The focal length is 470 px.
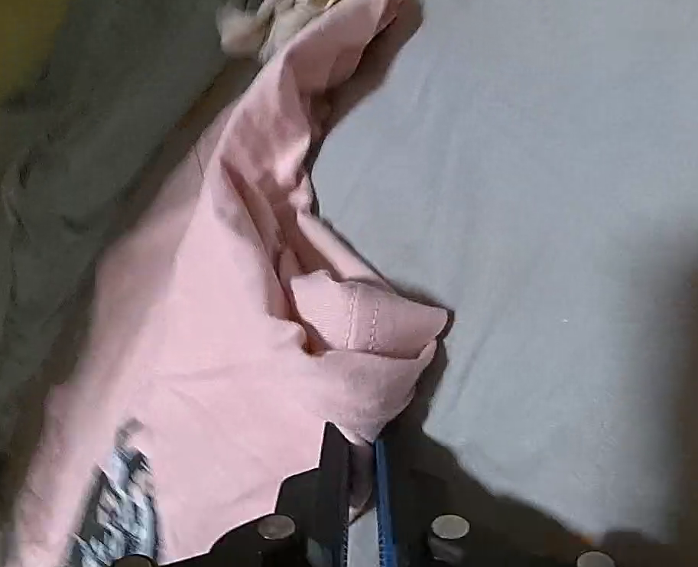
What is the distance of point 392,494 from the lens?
0.089 m

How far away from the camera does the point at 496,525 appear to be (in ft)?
0.292

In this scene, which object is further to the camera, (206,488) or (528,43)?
(206,488)

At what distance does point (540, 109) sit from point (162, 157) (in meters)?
0.428

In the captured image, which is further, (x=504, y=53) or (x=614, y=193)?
(x=504, y=53)

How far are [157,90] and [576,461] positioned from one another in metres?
0.486

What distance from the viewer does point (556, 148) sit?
112mm

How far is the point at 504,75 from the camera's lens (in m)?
0.134

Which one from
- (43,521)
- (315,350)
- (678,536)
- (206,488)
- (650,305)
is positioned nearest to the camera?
(678,536)

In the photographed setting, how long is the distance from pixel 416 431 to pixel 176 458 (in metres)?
0.117

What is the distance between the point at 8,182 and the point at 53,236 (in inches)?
6.57

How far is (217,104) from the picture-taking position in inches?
14.81

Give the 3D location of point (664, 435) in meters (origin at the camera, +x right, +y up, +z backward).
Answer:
(0.061, -0.028, -0.072)

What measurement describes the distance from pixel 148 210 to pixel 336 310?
0.294 meters

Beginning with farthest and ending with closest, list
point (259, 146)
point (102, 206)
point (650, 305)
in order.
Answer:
1. point (102, 206)
2. point (259, 146)
3. point (650, 305)

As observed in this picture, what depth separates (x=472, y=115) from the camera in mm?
138

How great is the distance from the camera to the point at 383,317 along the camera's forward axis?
0.118 m

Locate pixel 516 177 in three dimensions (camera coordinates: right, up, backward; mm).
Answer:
(45, 29, -118)

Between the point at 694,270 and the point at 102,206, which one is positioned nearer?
the point at 694,270

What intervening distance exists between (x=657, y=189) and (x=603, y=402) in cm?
4.9

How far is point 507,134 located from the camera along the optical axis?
12.5 centimetres

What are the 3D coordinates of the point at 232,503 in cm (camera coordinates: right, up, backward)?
(-4.0, -7.5, -14.5)

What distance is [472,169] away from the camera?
0.428 feet
